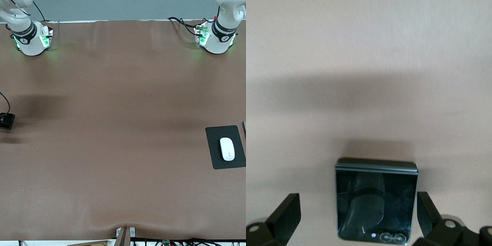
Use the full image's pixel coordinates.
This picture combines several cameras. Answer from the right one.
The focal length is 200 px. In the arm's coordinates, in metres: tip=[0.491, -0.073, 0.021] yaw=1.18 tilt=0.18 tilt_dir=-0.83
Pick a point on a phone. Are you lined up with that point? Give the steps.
Phone: pixel (375, 205)
Going straight down, the gripper lands at: (360, 187)
Gap right in the picture ≈ 0.014 m
Gap up in the picture ≈ -0.018 m
Picture right, in the arm's axes = (cos(yaw), sin(yaw)) = (cos(1.18), sin(1.18)) = (0.381, 0.925)
Picture up, in the arm's axes = (-sin(yaw), cos(yaw)) = (-0.925, 0.381)
Move = gap right × picture right + gap up × picture up = 0.014 × (0.381, 0.925) + (-0.018) × (-0.925, 0.381) = (0.022, 0.006) m
Target = tip + move = (0.491, -0.073) + (0.022, 0.006) = (0.513, -0.067) m
Distance to move = √(0.022² + 0.006²) = 0.023 m
Lined up (within 0.02 m)? 0.023 ≥ 0.02, so no
